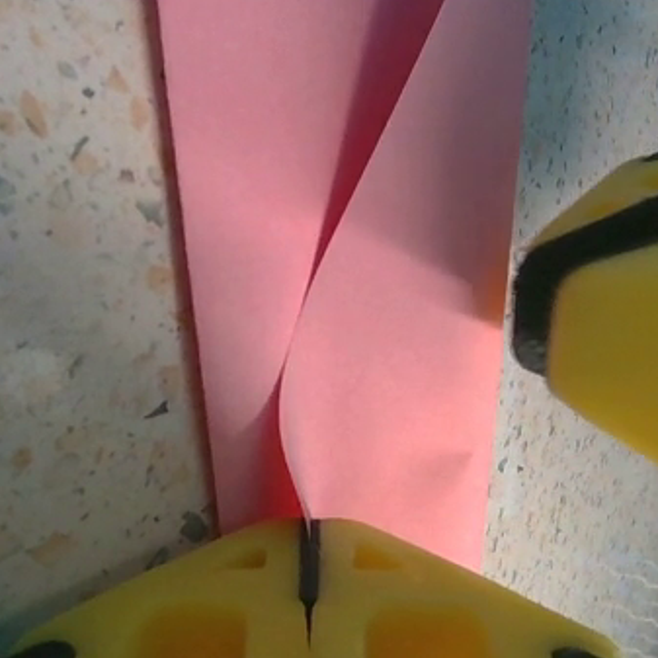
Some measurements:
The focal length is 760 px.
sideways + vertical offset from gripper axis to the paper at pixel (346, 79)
right: 0.2 in and up: 2.1 in

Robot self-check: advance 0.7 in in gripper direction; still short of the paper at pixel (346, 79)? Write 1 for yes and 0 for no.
1

